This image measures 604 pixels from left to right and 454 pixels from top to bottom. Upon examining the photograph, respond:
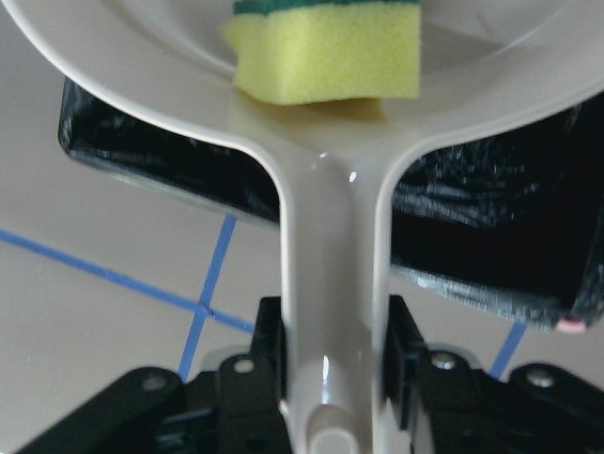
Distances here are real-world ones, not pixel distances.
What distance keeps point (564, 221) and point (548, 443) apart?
6.49 inches

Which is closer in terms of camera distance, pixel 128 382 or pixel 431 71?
pixel 128 382

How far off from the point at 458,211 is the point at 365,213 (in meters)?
0.114

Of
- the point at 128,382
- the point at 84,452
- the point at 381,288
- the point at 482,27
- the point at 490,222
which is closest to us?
the point at 84,452

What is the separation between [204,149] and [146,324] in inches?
9.10

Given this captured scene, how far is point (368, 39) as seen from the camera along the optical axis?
0.164 meters

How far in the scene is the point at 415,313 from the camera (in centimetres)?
39.5

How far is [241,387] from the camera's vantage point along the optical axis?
0.341 ft

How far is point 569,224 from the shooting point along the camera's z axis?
240mm

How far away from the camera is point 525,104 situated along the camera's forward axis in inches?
5.98

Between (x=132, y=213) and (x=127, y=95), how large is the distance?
0.276 metres

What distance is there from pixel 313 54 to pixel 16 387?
46.0 centimetres

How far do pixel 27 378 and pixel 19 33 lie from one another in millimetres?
306

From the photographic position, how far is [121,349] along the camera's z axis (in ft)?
1.458

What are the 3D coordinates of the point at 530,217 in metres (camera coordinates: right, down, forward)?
(0.110, -0.004, 0.242)

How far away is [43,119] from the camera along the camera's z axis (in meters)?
0.406

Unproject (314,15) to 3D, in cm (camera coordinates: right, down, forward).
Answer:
(0.4, -6.9, 16.3)

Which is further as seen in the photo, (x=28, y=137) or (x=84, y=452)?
(x=28, y=137)

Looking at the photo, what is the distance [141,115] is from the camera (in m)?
0.154

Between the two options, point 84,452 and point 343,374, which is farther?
point 343,374

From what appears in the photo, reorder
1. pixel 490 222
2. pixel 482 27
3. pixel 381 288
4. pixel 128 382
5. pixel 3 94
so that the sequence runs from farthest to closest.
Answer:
pixel 3 94
pixel 490 222
pixel 482 27
pixel 381 288
pixel 128 382

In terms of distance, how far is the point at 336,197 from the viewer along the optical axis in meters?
0.154

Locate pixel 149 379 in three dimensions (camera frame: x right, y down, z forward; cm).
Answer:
(-3.2, 3.2, 10.5)
